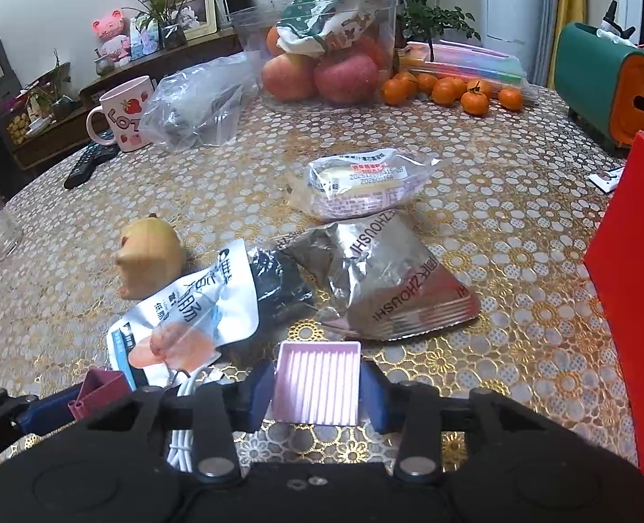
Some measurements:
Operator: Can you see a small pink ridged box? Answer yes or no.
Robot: Yes.
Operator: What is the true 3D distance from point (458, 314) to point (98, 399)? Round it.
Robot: 19 centimeters.
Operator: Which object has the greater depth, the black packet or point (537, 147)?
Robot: Point (537, 147).
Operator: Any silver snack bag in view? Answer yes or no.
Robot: Yes.
